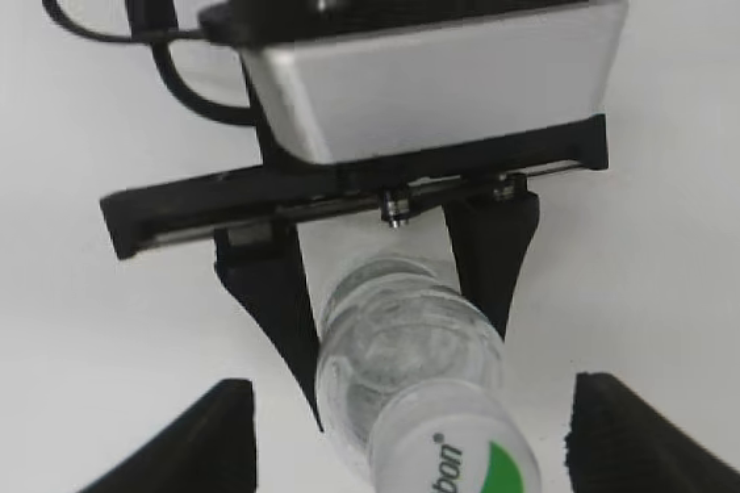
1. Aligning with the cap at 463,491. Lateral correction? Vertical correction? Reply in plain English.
Getting the TCP in line with the cap at 463,491 takes 0.01 m right and 0.01 m down.
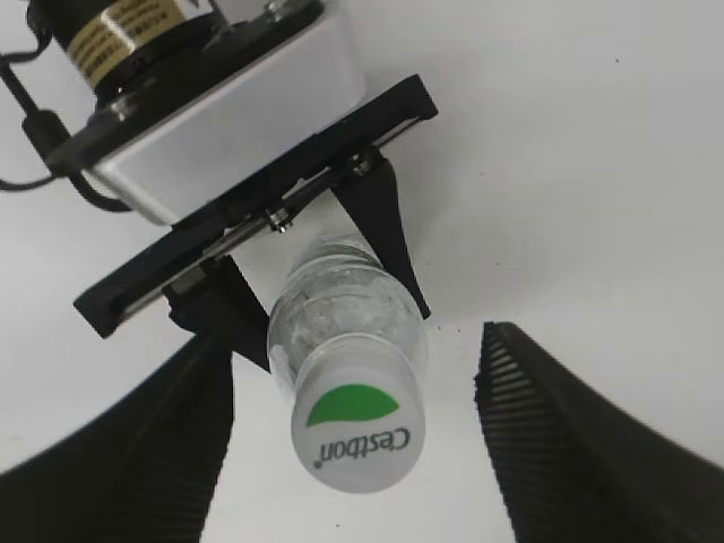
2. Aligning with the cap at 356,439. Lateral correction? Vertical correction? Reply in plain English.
Getting the TCP in line with the cap at 356,439 takes 0.00 m left and 0.02 m down.
